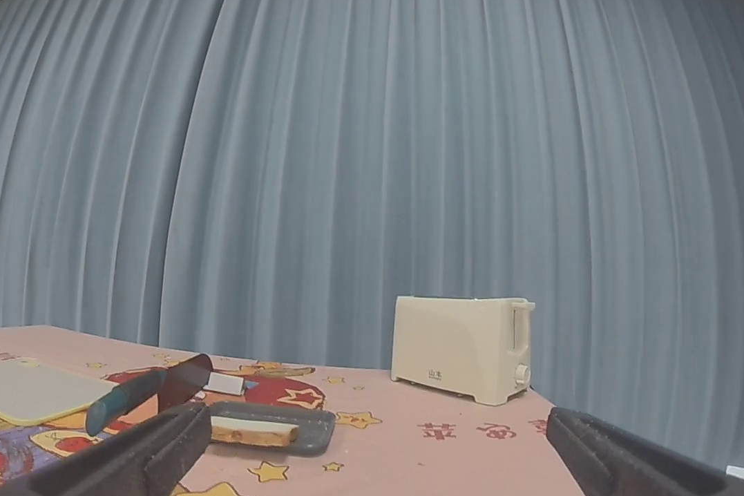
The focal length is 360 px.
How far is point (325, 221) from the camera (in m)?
1.255
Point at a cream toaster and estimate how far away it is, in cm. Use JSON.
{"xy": [448, 344], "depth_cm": 55.5}
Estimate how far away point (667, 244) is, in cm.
123.2
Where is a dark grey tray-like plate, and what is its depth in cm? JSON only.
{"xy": [315, 425], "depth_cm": 37.5}
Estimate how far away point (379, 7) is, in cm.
141.8
